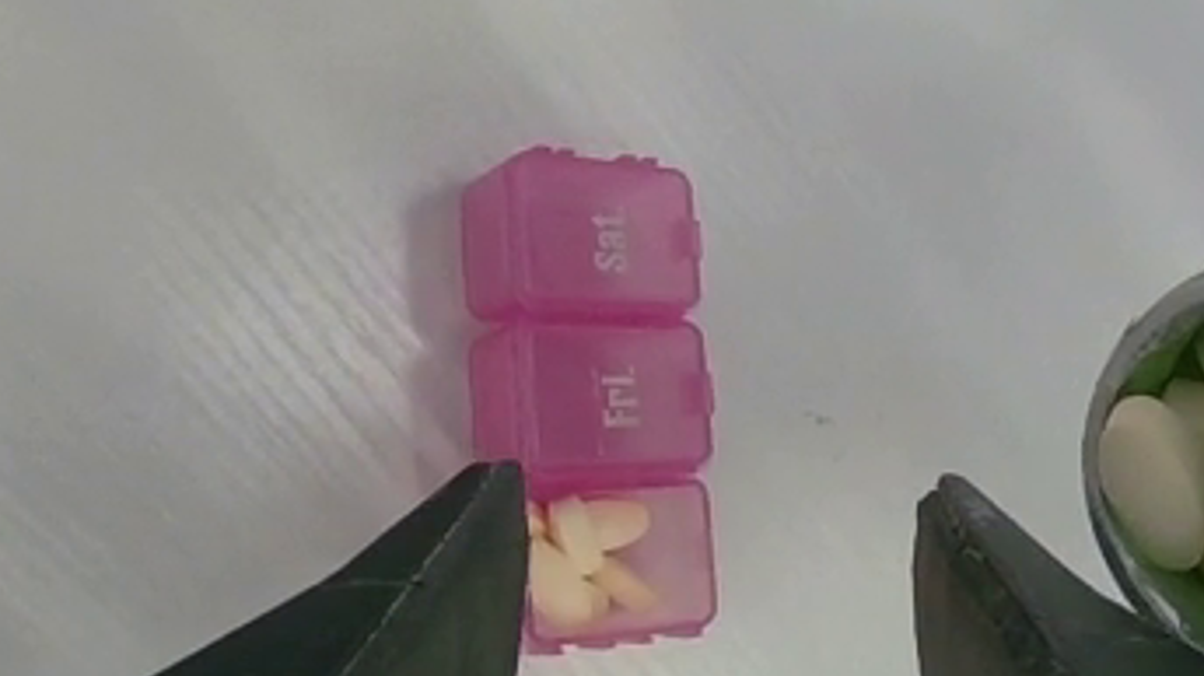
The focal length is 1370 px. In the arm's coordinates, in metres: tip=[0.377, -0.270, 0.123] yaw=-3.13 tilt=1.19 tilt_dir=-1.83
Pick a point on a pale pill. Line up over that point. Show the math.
Pale pill: at (1156, 488)
Spot straight below the gripper: (387, 564)
Gap right in the image ≈ 0.029 m
Gap up in the image ≈ 0.001 m
Image right, in the arm's axes = (cos(yaw), sin(yaw)) = (cos(-3.13), sin(-3.13)) = (-1.000, -0.012)
Image up, in the arm's axes = (-sin(yaw), cos(yaw)) = (0.012, -1.000)
Move = gap right × image right + gap up × image up = 0.029 × (-1.000, -0.012) + 0.001 × (0.012, -1.000) = (-0.029, -0.001) m
Target = tip + move = (0.377, -0.270) + (-0.029, -0.001) = (0.348, -0.271) m
Distance to move = √((-0.029)² + (-0.001)²) = 0.029 m
Already lined up (within 0.02 m)? 0.029 ≥ 0.02, so no
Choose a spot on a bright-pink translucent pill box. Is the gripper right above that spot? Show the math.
Bright-pink translucent pill box: at (572, 236)
Spot straight below the gripper: (387, 564)
Gap right in the image ≈ 0.021 m
Gap up in the image ≈ 0.056 m
Image right, in the arm's axes = (cos(yaw), sin(yaw)) = (cos(-3.13), sin(-3.13)) = (-1.000, -0.012)
Image up, in the arm's axes = (-sin(yaw), cos(yaw)) = (0.012, -1.000)
Move = gap right × image right + gap up × image up = 0.021 × (-1.000, -0.012) + 0.056 × (0.012, -1.000) = (-0.020, -0.056) m
Target = tip + move = (0.377, -0.270) + (-0.020, -0.056) = (0.357, -0.326) m
Distance to move = √((-0.020)² + (-0.056)²) = 0.059 m
Lined up (within 0.02 m)? 0.059 ≥ 0.02, so no
